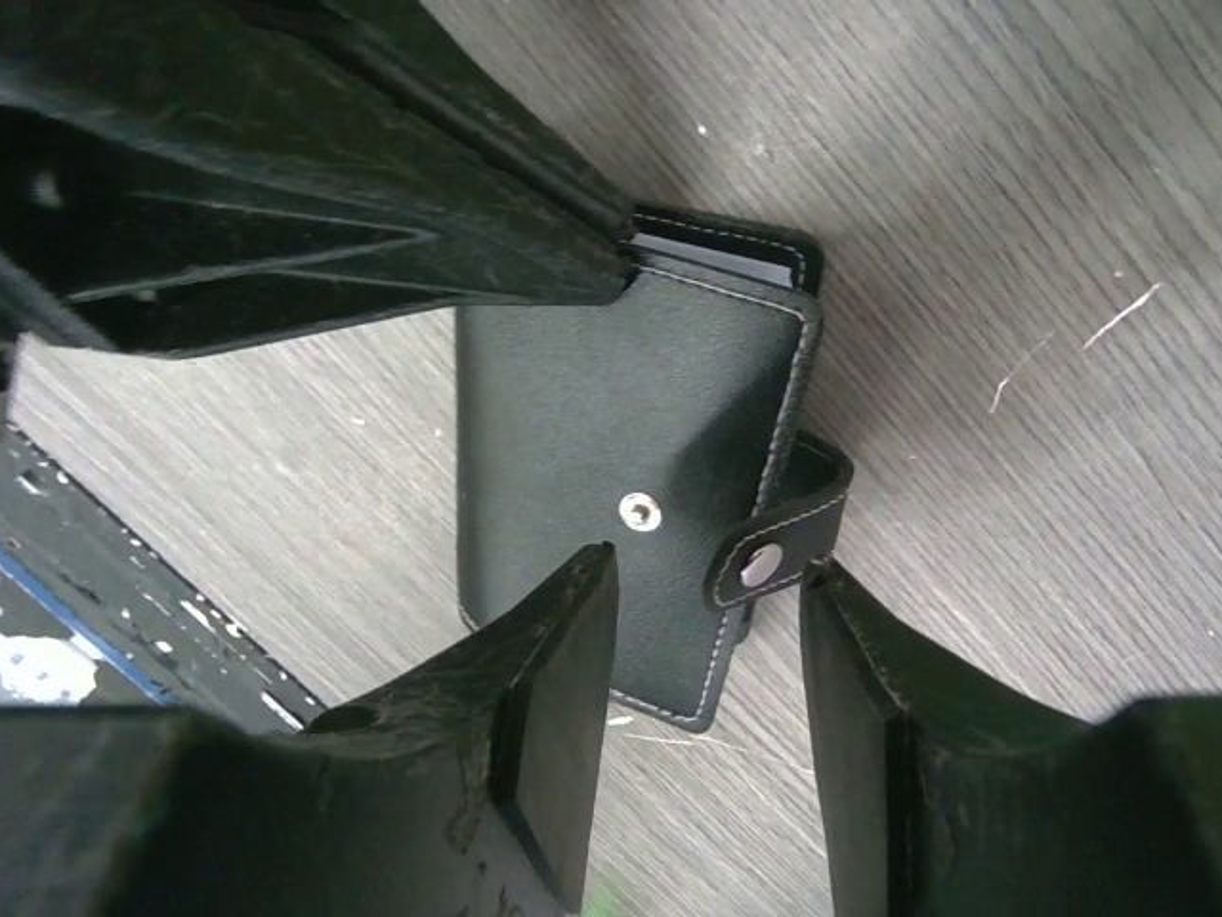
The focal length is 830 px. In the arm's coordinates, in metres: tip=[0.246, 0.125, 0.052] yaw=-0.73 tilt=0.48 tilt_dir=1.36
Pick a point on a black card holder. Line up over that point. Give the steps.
Black card holder: pixel (638, 447)
Going straight down, the gripper lands at: (706, 565)
Offset right in the picture ≈ -0.018 m
Offset up in the picture ≈ 0.015 m
Picture right, in the arm's axes = (cos(yaw), sin(yaw)) = (cos(-0.73), sin(-0.73)) = (0.745, -0.667)
Picture up, in the arm's axes = (-sin(yaw), cos(yaw)) = (0.667, 0.745)
Move = offset right × picture right + offset up × picture up = -0.018 × (0.745, -0.667) + 0.015 × (0.667, 0.745) = (-0.003, 0.023) m
Goal = tip + move = (0.246, 0.125) + (-0.003, 0.023) = (0.243, 0.148) m
Distance to move = √((-0.003)² + 0.023²) = 0.023 m
Already lined up (within 0.02 m)? 0.023 ≥ 0.02, so no
